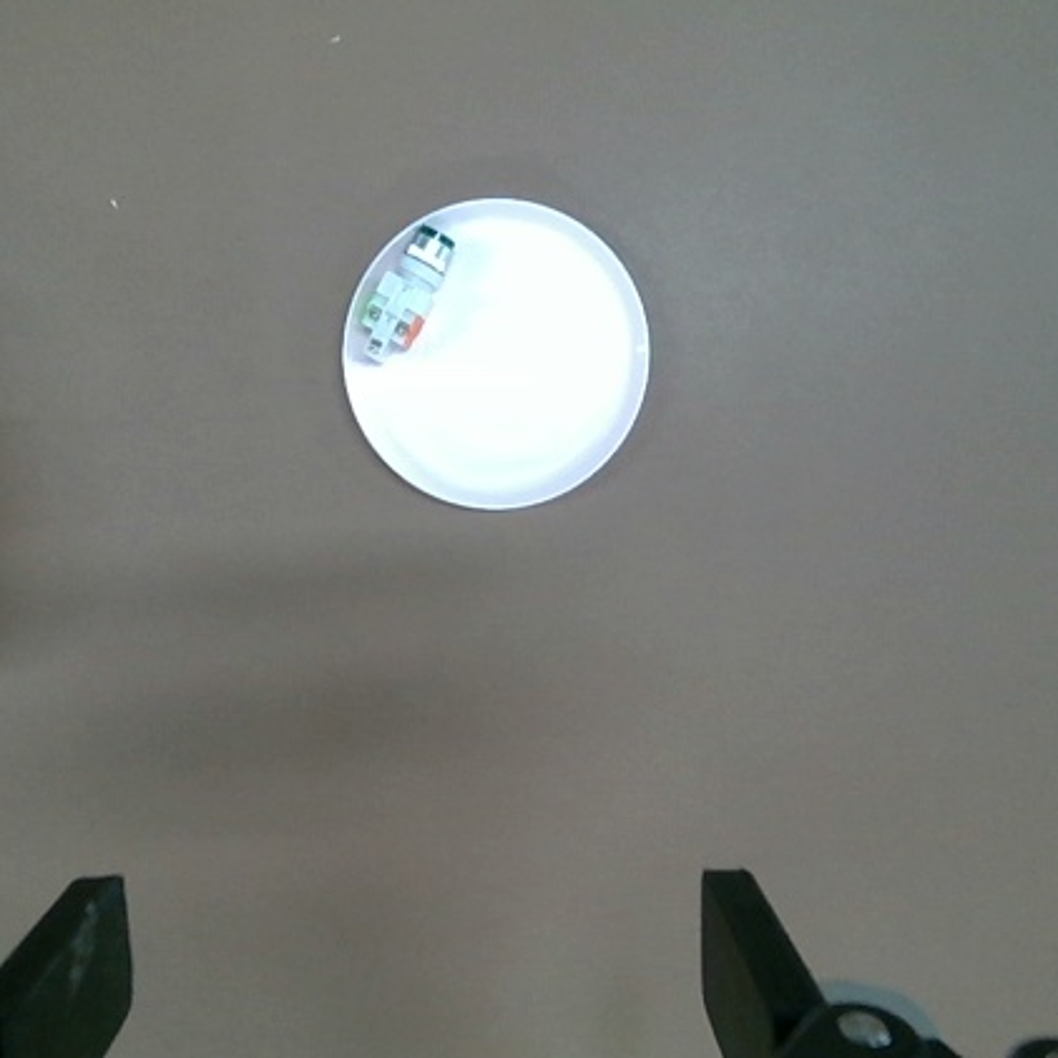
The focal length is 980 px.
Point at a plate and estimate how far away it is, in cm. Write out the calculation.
Position in the image: (513, 395)
Opposite edges: (495, 199), (495, 508)
Size in the image = 508 − 199 = 309 px
Actual size ≈ 18.5 cm
Depth = focal length × actual size / size in the image = 980 × 18.5 / 309 = 58.7 cm
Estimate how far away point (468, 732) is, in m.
0.632
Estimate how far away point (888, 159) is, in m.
0.578
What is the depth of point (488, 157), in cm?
58.4
